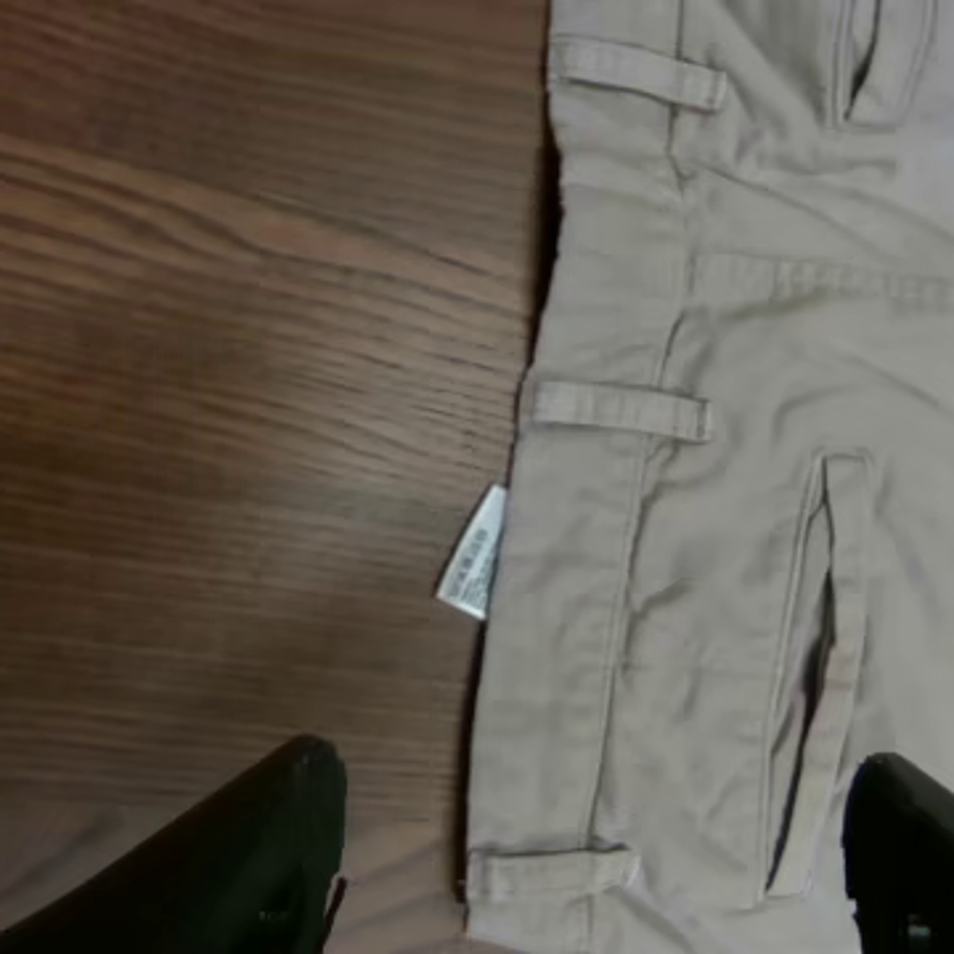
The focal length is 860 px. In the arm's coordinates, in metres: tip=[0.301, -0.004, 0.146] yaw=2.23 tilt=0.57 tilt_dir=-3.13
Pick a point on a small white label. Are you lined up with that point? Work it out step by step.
Small white label: at (473, 547)
Where the gripper would land: (396, 590)
Error right in the picture ≈ 0.022 m
Error up in the picture ≈ 0.012 m
Picture right, in the arm's axes = (cos(yaw), sin(yaw)) = (cos(2.23), sin(2.23)) = (-0.612, 0.790)
Picture up, in the arm's axes = (-sin(yaw), cos(yaw)) = (-0.790, -0.612)
Move = error right · picture right + error up · picture up = 0.022 · (-0.612, 0.790) + 0.012 · (-0.790, -0.612) = (-0.023, 0.010) m
Target = tip + move = (0.301, -0.004) + (-0.023, 0.010) = (0.278, 0.006) m
Distance to move = √((-0.023)² + 0.010²) = 0.025 m
Lined up (within 0.02 m)? 0.025 ≥ 0.02, so no
